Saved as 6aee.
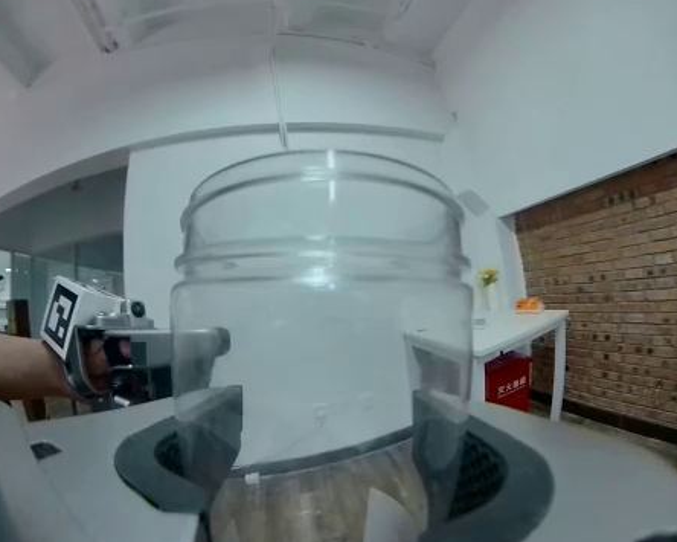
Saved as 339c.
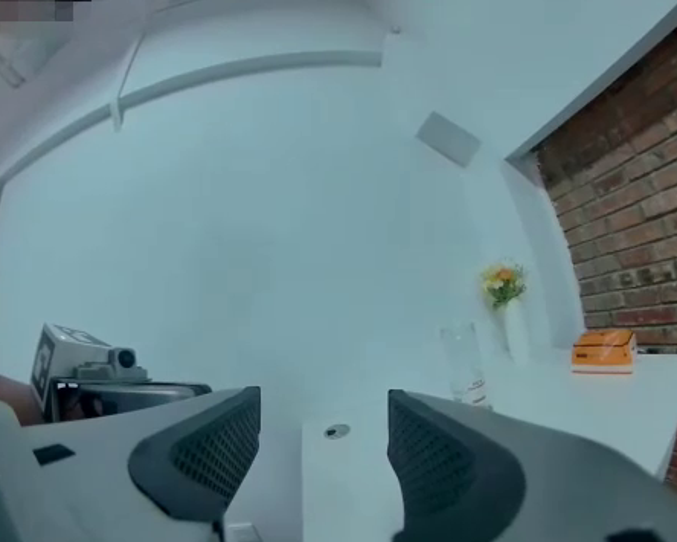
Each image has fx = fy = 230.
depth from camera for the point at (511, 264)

Around 0.60 meters.

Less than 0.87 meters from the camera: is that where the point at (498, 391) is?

Yes.

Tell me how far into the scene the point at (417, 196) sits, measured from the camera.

Around 0.76 meters.

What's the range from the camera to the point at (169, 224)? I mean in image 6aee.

Around 1.09 meters.

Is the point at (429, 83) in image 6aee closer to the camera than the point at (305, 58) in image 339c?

No.

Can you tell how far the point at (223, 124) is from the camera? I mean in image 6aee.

Around 1.18 meters.

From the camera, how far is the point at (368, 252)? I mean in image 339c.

Around 0.70 meters.

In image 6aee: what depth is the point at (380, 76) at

Around 1.49 meters.

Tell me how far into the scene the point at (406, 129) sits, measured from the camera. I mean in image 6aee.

Around 1.48 meters.

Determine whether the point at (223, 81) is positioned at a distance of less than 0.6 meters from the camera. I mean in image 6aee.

No.

